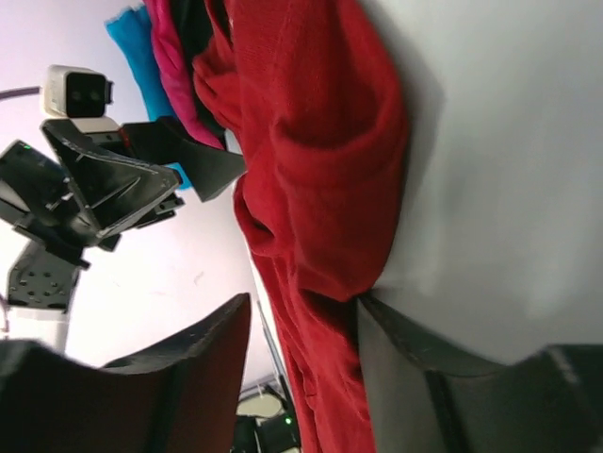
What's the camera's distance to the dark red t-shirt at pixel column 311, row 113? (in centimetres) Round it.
About 11 centimetres
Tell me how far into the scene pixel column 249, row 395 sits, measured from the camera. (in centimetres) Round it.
About 69 centimetres
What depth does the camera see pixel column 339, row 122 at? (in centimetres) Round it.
About 11 centimetres
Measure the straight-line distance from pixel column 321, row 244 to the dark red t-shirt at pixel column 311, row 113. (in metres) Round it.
About 0.04 metres
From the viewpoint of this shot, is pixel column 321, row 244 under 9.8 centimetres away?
No
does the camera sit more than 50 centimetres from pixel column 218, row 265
Yes
